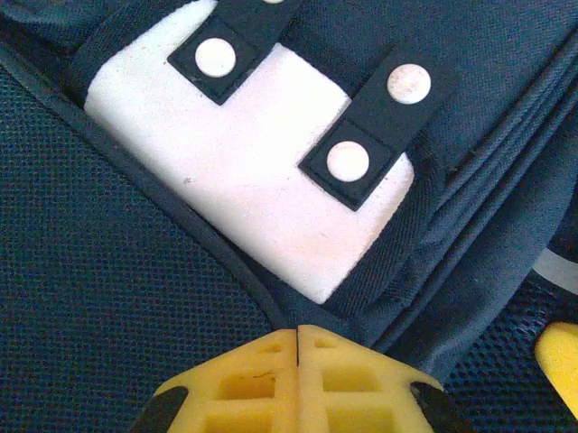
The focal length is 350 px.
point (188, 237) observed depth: 4.3 inches
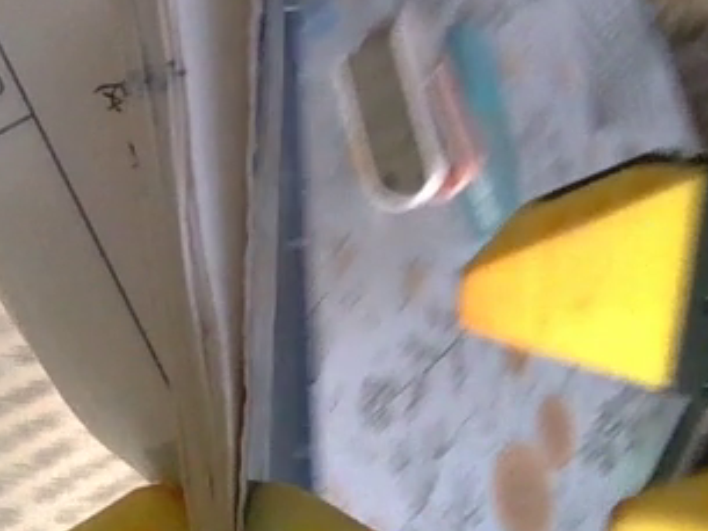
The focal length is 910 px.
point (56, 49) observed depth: 4.4 inches
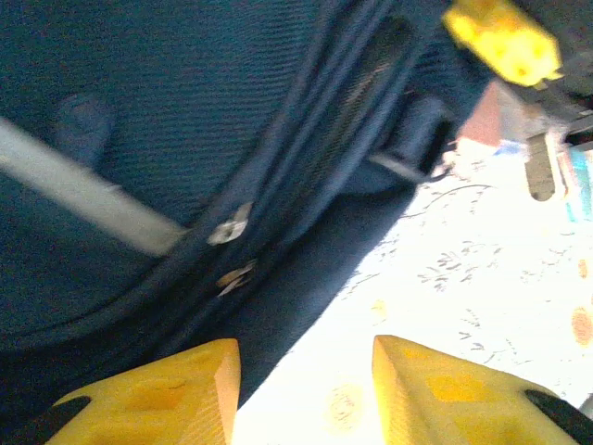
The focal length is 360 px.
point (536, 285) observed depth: 11.8 inches
